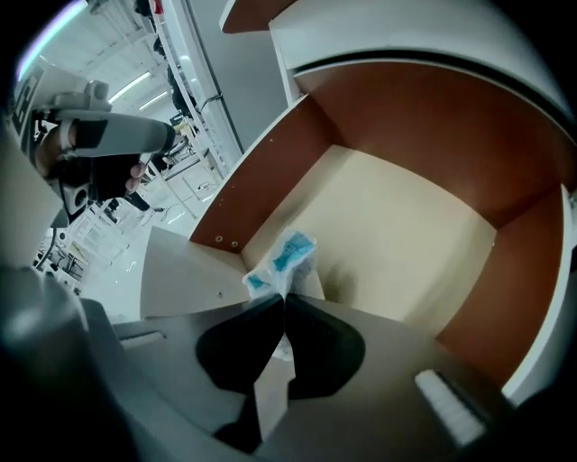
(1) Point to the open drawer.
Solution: x=407, y=225
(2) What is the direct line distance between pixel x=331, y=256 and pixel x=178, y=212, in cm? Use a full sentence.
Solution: Pixel x=331, y=256 and pixel x=178, y=212 sit about 180.7 centimeters from each other.
